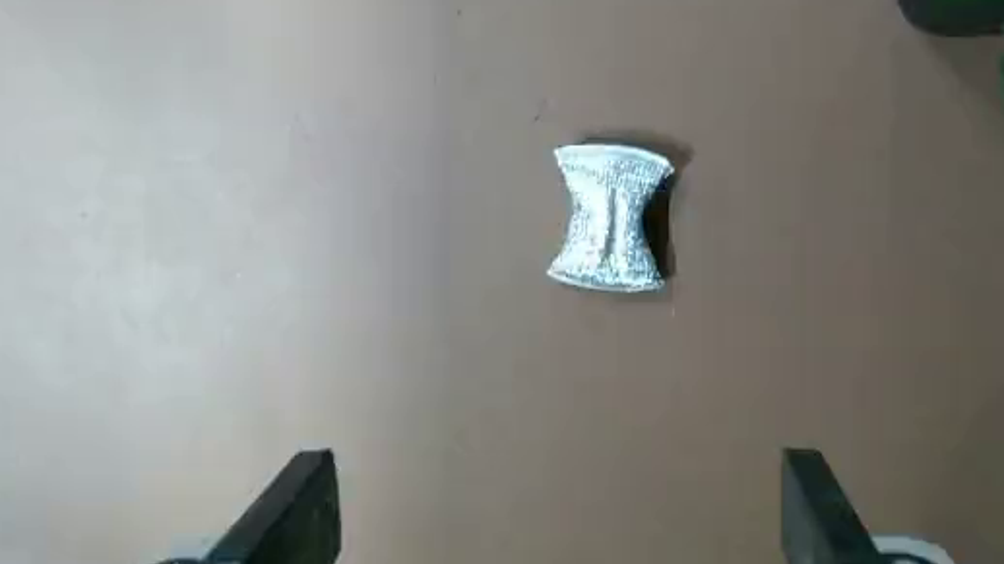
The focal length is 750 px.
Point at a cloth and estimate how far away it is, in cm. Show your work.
Position in the image: (611, 218)
Endpoints: (604, 289), (614, 146)
Span in pixels = √((614 - 604)² + (289 - 146)²) = 143 px
True span ≈ 11.4 cm
Distance from the camera = focal length × true span / span in pixels = 750 × 11.4 / 143 = 59.8 cm
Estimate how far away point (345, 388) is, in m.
0.636
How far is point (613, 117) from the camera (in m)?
0.597
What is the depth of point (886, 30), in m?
0.584
